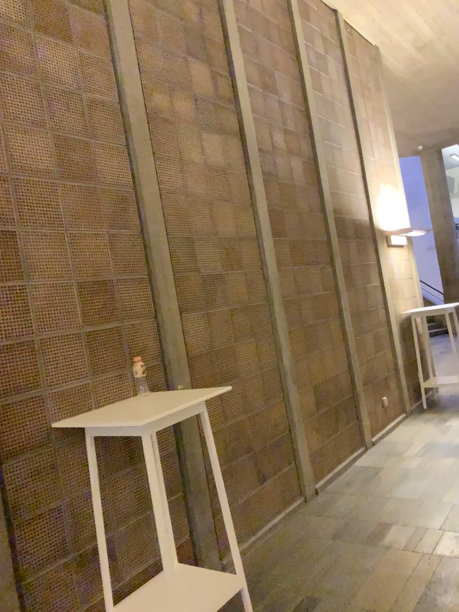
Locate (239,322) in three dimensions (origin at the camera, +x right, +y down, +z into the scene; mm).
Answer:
(76, 166, 3619)

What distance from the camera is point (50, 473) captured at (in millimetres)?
2289

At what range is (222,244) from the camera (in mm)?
3600

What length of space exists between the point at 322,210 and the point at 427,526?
2930 millimetres

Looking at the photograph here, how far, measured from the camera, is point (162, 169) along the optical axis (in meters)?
3.22

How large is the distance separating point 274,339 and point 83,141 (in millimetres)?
2022

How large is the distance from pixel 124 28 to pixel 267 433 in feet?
9.24

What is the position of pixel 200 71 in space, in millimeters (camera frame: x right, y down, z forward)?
(-199, -1641, 3676)

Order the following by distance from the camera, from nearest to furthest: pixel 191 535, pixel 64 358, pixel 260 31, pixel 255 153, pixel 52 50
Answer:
pixel 64 358
pixel 52 50
pixel 191 535
pixel 255 153
pixel 260 31

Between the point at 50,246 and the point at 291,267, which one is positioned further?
the point at 291,267

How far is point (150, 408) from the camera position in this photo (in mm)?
2348

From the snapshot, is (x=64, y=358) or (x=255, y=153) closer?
(x=64, y=358)

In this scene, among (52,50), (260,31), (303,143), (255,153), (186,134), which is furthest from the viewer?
(303,143)

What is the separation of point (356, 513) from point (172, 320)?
1.89 meters

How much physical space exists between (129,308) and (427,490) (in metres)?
2.60

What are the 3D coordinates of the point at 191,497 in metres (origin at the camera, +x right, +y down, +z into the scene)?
(-0.21, 1.13, 2.91)

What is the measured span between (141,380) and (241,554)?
1354mm

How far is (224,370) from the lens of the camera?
11.2 feet

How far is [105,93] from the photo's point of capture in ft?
9.51

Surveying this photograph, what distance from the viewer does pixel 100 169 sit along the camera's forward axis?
2795mm

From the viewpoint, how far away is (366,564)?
9.42ft

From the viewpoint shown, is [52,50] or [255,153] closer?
[52,50]

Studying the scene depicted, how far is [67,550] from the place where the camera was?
2305 mm
